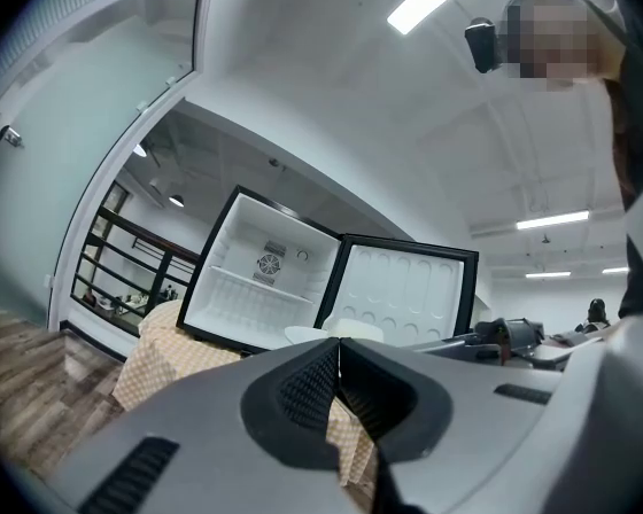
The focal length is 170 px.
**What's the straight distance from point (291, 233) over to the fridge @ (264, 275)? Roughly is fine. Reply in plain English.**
~0.2 m

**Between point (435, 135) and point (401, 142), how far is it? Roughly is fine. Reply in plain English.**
Looks like 0.6 m.

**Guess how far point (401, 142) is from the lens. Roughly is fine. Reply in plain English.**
That's 2.3 m.

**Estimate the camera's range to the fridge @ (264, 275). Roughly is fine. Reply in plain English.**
0.7 m from the camera.

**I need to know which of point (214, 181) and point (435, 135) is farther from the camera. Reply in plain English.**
The farther one is point (214, 181).

